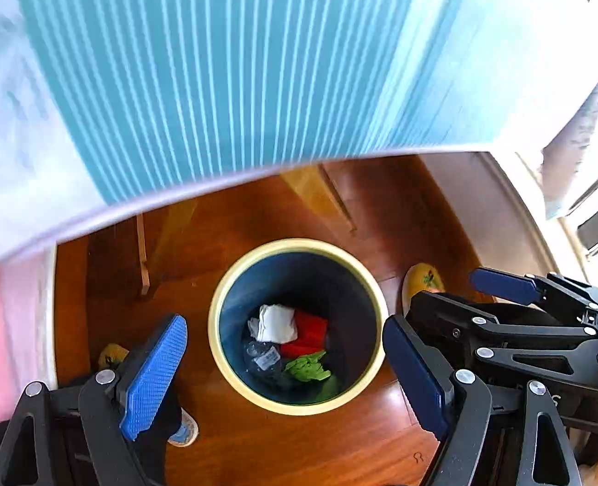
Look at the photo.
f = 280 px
The depth of the spot at pixel x=422, y=275 exceeds that of the spot at pixel x=332, y=26 by 56.7 cm.
The depth of the spot at pixel x=398, y=407 exceeds that of the spot at pixel x=455, y=345 by 43.0 cm.
The depth of the spot at pixel x=195, y=250 exceeds that of the spot at pixel x=345, y=364 by 17.3 cm.
From the lens, the spot at pixel x=316, y=375 is about 49.0 cm away.
The spot at pixel x=316, y=375 and the spot at pixel x=345, y=364 are 6.0 cm apart.
